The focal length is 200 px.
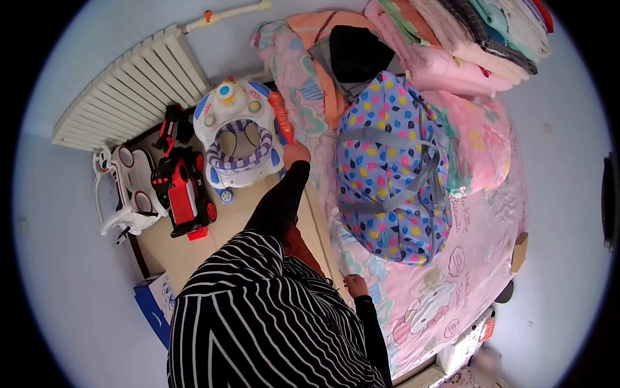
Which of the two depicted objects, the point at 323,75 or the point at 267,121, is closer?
the point at 323,75

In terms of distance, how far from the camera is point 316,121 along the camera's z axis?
0.715 meters

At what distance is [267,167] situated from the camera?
3.151 feet

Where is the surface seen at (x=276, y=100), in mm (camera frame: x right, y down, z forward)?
(-142, -379, 665)

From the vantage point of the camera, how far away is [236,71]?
927 millimetres

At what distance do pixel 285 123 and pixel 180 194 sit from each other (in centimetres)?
82.2

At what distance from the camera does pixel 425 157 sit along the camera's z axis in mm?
460

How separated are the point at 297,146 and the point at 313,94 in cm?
28.2

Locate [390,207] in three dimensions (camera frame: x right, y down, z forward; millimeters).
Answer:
(192, 14, 476)

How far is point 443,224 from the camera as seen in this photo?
19.19 inches

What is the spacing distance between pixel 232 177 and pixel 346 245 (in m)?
0.633

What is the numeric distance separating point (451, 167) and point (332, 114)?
0.493m

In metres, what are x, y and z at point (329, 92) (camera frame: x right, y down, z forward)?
(0.060, -0.425, 0.688)

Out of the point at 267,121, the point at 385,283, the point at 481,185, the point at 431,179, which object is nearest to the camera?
the point at 431,179

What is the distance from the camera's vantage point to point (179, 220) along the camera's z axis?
1.043 metres

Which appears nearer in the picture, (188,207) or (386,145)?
(386,145)

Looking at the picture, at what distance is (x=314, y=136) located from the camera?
2.378 feet

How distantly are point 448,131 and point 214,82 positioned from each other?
1.228 m

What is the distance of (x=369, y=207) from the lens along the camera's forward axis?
527mm

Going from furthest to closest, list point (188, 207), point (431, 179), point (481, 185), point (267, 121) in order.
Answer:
point (188, 207) → point (267, 121) → point (481, 185) → point (431, 179)

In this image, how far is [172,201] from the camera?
1.034m

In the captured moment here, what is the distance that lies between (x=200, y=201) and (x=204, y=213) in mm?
86
